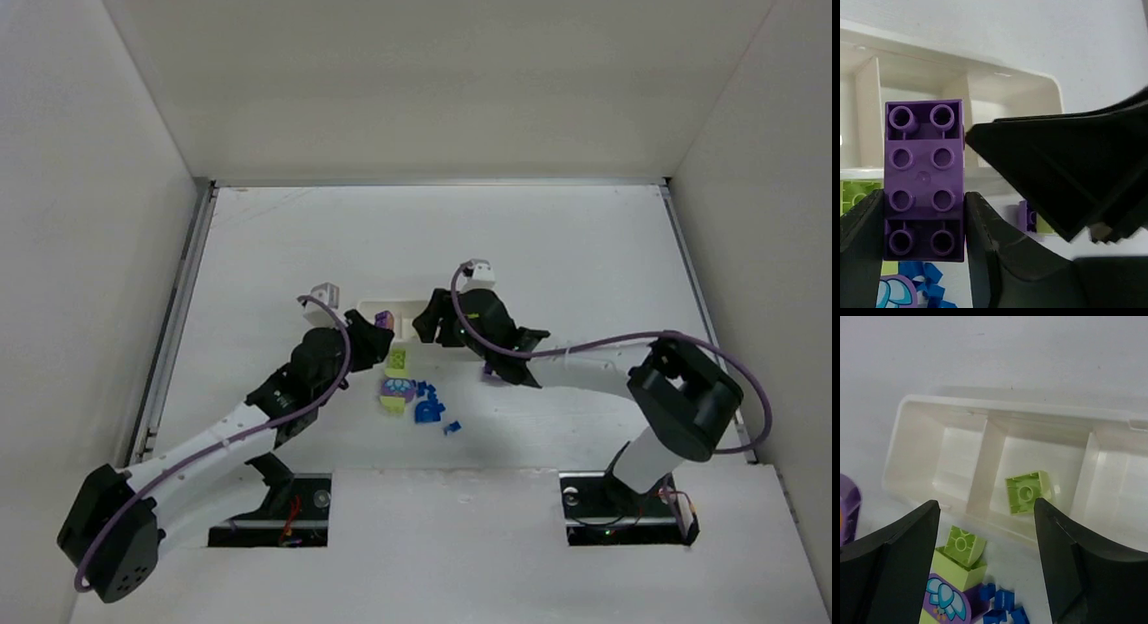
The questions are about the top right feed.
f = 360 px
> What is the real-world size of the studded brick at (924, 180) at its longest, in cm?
It comes to about 6.3 cm.
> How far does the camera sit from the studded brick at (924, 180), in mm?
Approximately 138 mm.
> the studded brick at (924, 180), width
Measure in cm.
Approximately 3.1 cm.
